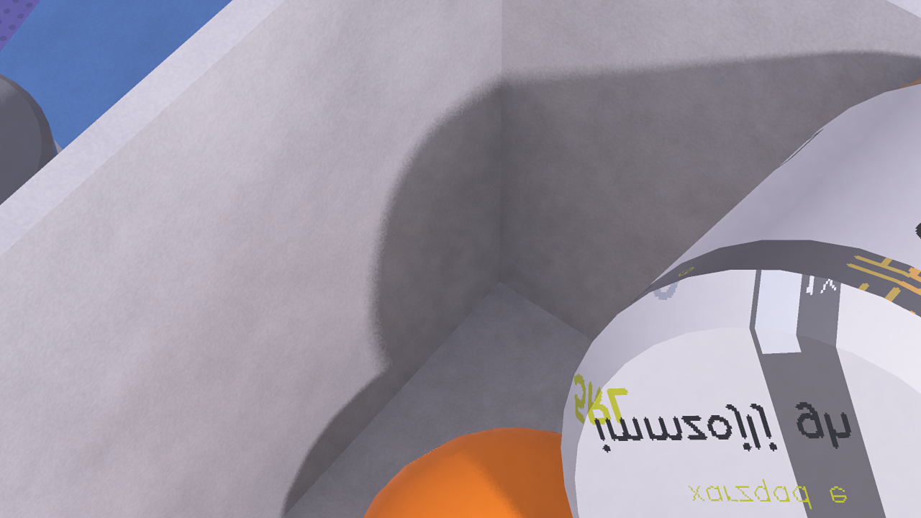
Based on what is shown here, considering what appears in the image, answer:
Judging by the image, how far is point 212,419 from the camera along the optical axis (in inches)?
15.85

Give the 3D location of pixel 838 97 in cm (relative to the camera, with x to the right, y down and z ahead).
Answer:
(7.3, -3.1, 36.2)

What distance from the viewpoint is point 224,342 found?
388mm

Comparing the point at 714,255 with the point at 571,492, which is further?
the point at 571,492

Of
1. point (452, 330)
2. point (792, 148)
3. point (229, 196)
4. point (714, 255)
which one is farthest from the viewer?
point (452, 330)

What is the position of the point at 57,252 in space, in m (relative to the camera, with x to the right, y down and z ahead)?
(-0.069, -0.001, 0.319)

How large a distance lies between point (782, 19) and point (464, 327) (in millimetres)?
164

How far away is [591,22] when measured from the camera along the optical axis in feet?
1.304

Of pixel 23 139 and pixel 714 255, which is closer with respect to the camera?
pixel 714 255

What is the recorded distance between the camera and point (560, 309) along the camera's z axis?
49.2cm

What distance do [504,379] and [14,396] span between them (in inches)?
7.05

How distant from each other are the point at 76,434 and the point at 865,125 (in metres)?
0.159

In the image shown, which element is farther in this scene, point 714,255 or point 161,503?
point 161,503

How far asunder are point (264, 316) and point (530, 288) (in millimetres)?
115

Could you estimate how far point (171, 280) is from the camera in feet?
1.170

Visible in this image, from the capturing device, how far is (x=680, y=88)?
39.3 centimetres

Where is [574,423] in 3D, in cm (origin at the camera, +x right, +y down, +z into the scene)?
(1.7, 2.5, 28.6)

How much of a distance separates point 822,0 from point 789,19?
1.1 cm

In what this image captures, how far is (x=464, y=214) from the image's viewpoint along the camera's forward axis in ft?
1.506

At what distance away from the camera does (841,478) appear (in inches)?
10.20

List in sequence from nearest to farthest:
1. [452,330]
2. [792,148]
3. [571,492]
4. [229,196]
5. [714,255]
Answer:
[714,255] → [571,492] → [229,196] → [792,148] → [452,330]

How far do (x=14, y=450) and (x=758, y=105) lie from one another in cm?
16.2

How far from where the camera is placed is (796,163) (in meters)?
0.303
